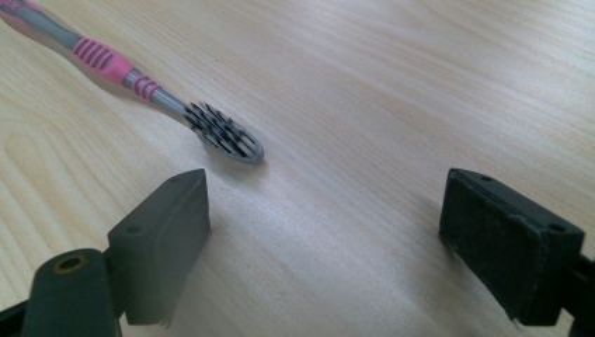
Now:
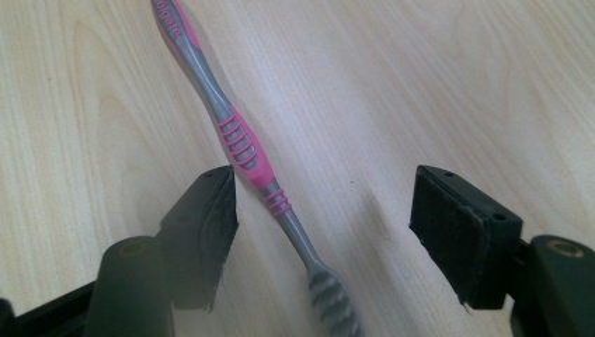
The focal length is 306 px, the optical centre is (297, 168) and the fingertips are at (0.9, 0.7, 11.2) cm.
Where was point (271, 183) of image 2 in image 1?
[131, 72]
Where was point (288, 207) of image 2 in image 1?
[156, 86]
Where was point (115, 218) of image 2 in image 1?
out of view
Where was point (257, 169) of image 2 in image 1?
[114, 64]
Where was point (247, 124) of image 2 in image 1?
[99, 42]
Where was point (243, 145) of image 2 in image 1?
[96, 54]
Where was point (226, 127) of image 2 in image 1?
[79, 49]
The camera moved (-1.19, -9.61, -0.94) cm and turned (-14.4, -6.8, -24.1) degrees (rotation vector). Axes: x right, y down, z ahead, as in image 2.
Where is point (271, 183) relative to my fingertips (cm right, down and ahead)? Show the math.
Match in image 1: (131, 72)
Lens distortion: small
Corrected for the turn = (131, 72) rotated by (14.4, 6.8, 24.1) degrees = (228, -73)
Shift in y = -73 - 183 = -256 px
Pixels from centre = -73 - 168 = -241 px
Depth = (focal length * move down - pixels from centre * move ahead) / shift = (306 * (-9.61) - (-241) * (-0.94)) / (-256) = (-2940.66 - 226.54) / (-256) = -3167.2 / (-256) = 12.4 cm
Right of the camera = (x - centre x) * depth / focal length = (271 - 297) * 12.4 / 306 = -1.1 cm
Down from the camera = (y - centre y) * depth / focal length = (183 - 168) * 12.4 / 306 = 0.6 cm
From the fingertips = (right, down, depth) - fingertips = (-1.1, 0.6, 12.4) - (0.9, 0.7, 11.2) = (-2.0, -0.1, 1.2) cm
Would the fingertips close on that exact spot? maybe
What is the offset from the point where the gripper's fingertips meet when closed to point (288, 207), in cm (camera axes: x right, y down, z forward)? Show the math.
Match in image 1: (156, 86)
Lens distortion: small
Corrected for the turn = (156, 86) rotated by (14.4, 6.8, 24.1) degrees = (248, -47)
Shift in y = -47 - 207 = -254 px
Pixels from centre = -47 - 168 = -215 px
Depth = (focal length * move down - pixels from centre * move ahead) / shift = (306 * (-9.61) - (-215) * (-0.94)) / (-254) = (-2940.66 - 202.1) / (-254) = -3142.76 / (-254) = 12.4 cm
Right of the camera = (x - centre x) * depth / focal length = (288 - 297) * 12.4 / 306 = -0.4 cm
Down from the camera = (y - centre y) * depth / focal length = (207 - 168) * 12.4 / 306 = 1.6 cm
From the fingertips = (right, down, depth) - fingertips = (-0.4, 1.6, 12.4) - (0.9, 0.7, 11.2) = (-1.3, 0.9, 1.2) cm
Would the fingertips close on that exact spot? maybe
